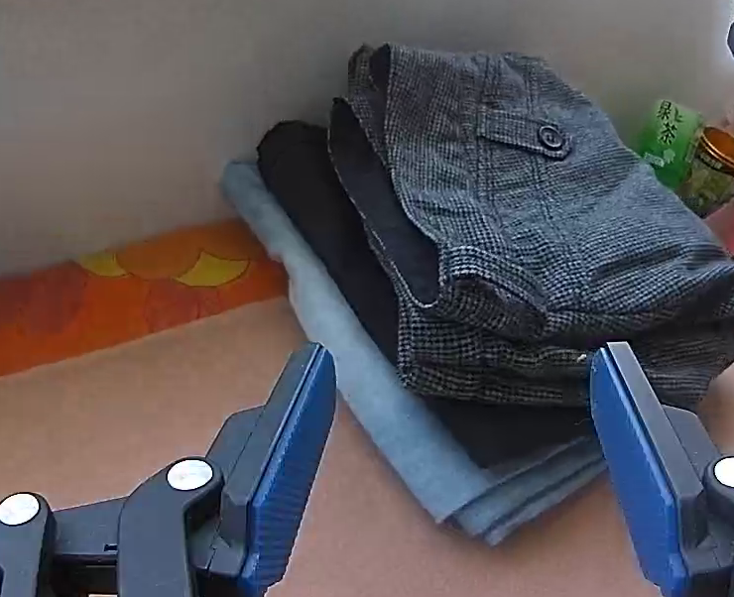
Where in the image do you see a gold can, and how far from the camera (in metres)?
(721, 167), 0.547 metres

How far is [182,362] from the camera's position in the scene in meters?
0.319

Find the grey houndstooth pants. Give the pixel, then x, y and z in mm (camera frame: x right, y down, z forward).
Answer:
[537, 224], at (85, -36, 295)

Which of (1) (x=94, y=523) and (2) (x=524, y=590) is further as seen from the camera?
(2) (x=524, y=590)

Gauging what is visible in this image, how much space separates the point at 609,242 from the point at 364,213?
0.412 ft

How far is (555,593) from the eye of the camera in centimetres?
24.6

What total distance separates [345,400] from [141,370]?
0.360 feet

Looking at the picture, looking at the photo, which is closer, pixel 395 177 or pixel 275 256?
pixel 395 177

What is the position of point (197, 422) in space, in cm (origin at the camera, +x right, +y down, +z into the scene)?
(-8.5, 6.3, 29.3)

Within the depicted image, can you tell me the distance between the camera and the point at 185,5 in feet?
0.992

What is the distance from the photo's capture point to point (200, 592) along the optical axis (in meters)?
0.072

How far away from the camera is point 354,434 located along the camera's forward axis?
30.2cm

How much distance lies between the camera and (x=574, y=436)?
0.914ft

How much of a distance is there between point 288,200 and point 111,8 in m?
0.152

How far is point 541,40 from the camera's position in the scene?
46.0 cm

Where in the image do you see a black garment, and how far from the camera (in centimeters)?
(314,195), 34.2 centimeters

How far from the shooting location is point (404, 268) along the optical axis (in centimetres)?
26.9

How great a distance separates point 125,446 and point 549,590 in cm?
20.6

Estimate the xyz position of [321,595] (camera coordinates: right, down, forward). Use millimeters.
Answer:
(-23, 127, 238)

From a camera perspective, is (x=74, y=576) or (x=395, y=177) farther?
(x=395, y=177)

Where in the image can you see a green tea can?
[674,134]
